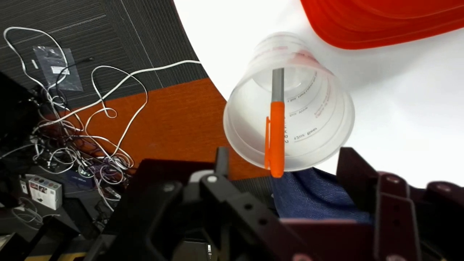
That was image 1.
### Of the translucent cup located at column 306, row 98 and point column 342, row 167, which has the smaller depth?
Point column 342, row 167

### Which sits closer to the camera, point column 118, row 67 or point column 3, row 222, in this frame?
Point column 118, row 67

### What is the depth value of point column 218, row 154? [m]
0.148 metres

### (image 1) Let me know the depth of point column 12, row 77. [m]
1.129 metres

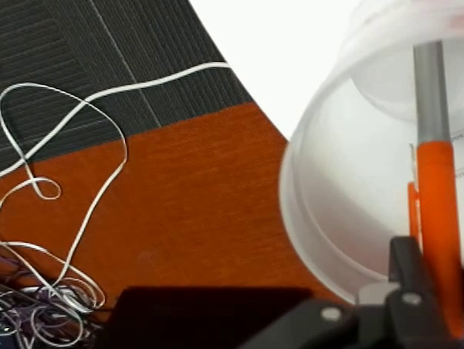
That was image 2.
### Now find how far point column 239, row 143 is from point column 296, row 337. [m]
0.944 metres

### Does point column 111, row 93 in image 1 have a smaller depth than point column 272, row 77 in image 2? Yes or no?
No

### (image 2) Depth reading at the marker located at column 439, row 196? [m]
0.158 metres

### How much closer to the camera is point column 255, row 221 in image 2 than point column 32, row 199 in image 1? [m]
0.463 metres

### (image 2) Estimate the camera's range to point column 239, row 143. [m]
1.050 metres

